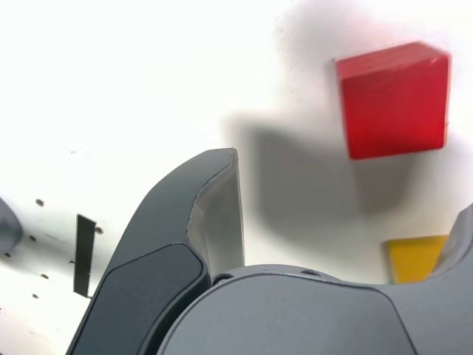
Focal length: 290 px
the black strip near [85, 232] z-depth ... 290 mm
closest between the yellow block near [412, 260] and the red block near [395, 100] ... The red block
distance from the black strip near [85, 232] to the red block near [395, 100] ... 290 mm
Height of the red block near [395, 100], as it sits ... 42 mm
